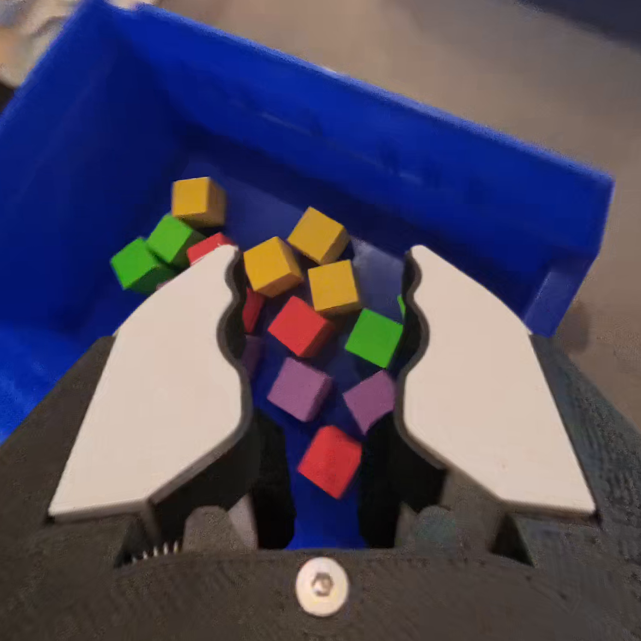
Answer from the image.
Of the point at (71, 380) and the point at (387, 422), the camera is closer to the point at (71, 380).
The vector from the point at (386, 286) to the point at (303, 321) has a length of 5.6 centimetres.
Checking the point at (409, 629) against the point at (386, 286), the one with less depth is the point at (409, 629).
